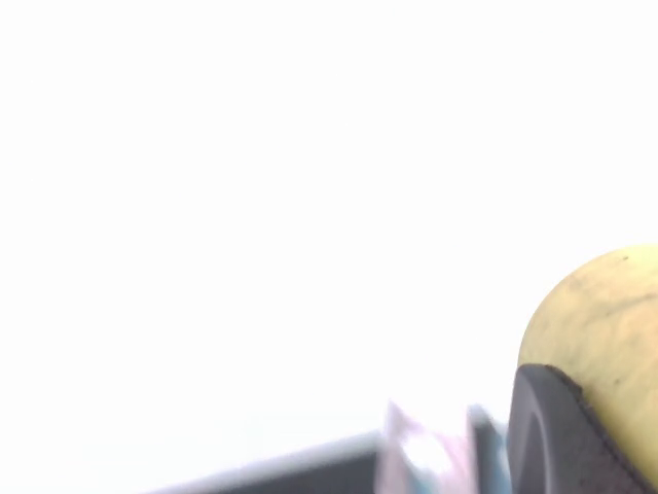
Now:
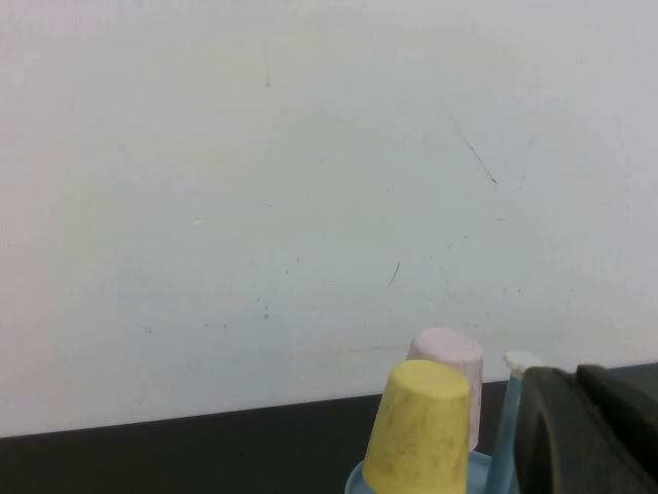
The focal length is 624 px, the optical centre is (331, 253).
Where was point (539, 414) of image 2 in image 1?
on the gripper
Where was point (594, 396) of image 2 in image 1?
on the gripper
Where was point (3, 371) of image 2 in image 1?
out of view
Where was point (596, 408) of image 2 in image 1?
on the gripper
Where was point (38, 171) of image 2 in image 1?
out of view
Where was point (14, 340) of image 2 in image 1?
out of view
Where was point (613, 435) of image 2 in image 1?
on the gripper
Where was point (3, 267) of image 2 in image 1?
out of view
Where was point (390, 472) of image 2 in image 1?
out of view
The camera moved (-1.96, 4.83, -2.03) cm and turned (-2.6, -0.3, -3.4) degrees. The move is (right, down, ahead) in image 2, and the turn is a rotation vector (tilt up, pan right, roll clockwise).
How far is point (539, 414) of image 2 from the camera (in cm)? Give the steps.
Same point in image 1: it moves with the camera, so can't triangulate
Depth by eye ≈ 10.3 cm
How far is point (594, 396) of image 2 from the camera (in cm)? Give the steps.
Same point in image 1: it moves with the camera, so can't triangulate
Depth by eye ≈ 10.0 cm
